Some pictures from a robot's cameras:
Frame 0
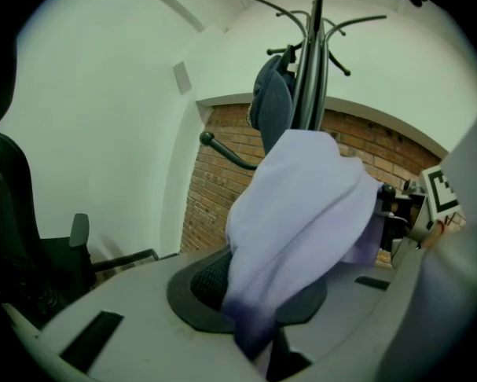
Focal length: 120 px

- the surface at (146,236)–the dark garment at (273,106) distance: 47.2 inches
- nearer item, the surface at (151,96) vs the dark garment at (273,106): The dark garment at (273,106)
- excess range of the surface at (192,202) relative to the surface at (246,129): 8.9 inches
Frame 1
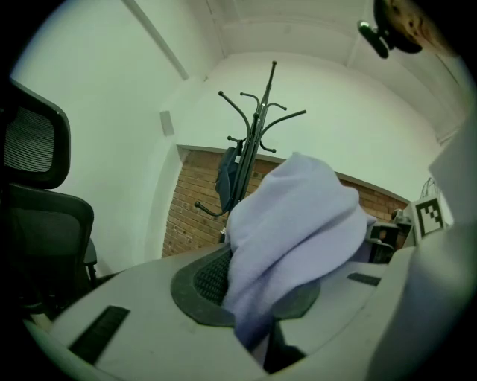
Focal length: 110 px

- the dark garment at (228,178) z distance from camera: 15.1 inches
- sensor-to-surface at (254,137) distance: 16.4 inches
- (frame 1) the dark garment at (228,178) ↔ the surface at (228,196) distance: 2.4 inches
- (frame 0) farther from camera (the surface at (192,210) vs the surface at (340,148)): The surface at (192,210)
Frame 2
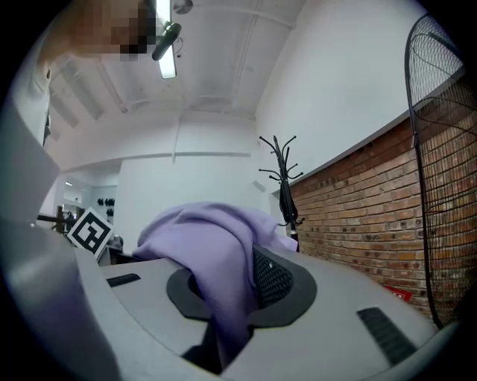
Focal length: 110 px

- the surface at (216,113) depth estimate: 75.4 inches
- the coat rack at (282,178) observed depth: 30.9 inches
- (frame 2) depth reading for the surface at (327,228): 32.2 inches
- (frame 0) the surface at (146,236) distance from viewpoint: 32.9 inches
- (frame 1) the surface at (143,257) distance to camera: 29.7 inches
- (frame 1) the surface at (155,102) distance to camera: 26.7 inches
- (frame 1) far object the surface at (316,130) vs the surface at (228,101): The surface at (316,130)
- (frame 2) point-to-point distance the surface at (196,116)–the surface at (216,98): 20.7 inches
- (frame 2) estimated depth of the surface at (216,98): 70.4 inches
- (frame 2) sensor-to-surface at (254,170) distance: 69.0 inches
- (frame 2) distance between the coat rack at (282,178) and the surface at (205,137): 60.7 inches
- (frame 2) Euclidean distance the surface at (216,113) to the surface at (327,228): 97.0 inches
